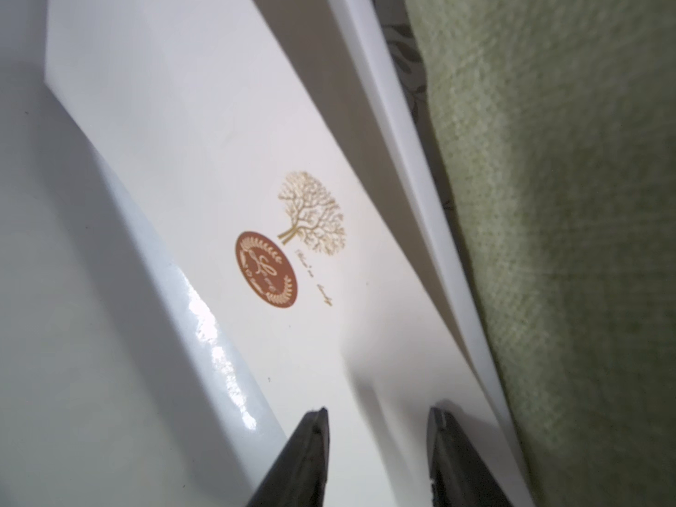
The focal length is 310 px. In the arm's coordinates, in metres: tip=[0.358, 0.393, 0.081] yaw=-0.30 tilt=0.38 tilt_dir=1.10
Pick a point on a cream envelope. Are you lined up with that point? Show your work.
Cream envelope: at (173, 78)
Spot straight below the gripper: (377, 416)
Offset right in the image ≈ -0.065 m
Offset up in the image ≈ 0.100 m
Image right, in the arm's axes = (cos(yaw), sin(yaw)) = (cos(-0.30), sin(-0.30)) = (0.955, -0.296)
Image up, in the arm's axes = (-sin(yaw), cos(yaw)) = (0.296, 0.955)
Move = offset right × image right + offset up × image up = -0.065 × (0.955, -0.296) + 0.100 × (0.296, 0.955) = (-0.032, 0.115) m
Goal = tip + move = (0.358, 0.393) + (-0.032, 0.115) = (0.326, 0.508) m
Distance to move = √((-0.032)² + 0.115²) = 0.119 m
Lined up (within 0.02 m)? 0.119 ≥ 0.02, so no
